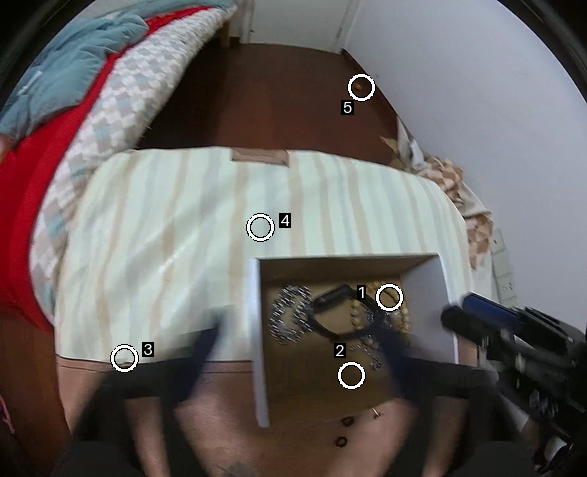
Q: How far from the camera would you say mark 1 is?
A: approximately 23.7 cm
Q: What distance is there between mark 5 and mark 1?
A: approximately 162.0 cm
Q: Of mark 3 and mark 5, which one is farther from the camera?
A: mark 5
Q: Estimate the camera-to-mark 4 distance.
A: approximately 23.2 cm
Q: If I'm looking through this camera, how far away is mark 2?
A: approximately 19.9 cm
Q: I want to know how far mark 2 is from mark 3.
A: approximately 22.7 cm
